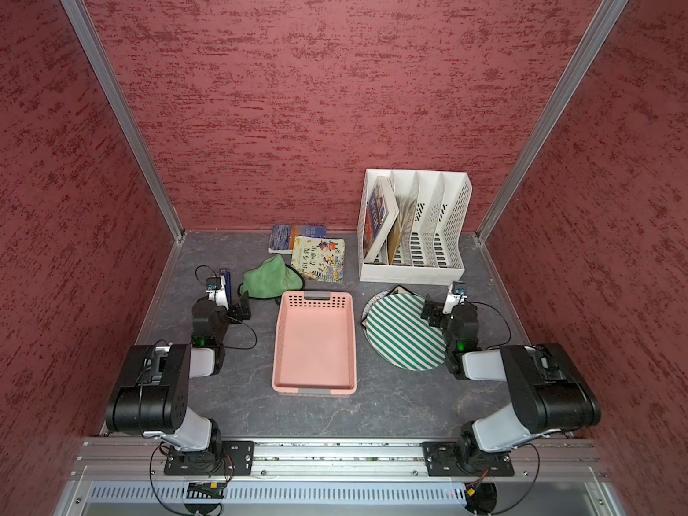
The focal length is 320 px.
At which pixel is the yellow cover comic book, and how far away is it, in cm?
(401, 229), 92.2 cm
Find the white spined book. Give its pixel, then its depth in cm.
(383, 212), 95.5 cm
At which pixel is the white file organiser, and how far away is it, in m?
(413, 226), 1.052 m
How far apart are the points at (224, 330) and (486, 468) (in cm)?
67.1
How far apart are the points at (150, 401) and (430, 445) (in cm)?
64.9
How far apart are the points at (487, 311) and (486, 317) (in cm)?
2.1
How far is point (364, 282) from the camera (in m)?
1.085
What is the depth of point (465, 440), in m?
0.673
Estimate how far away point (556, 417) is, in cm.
44.8
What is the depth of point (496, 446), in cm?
60.4
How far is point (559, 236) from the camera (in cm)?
88.7
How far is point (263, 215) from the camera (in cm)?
122.3
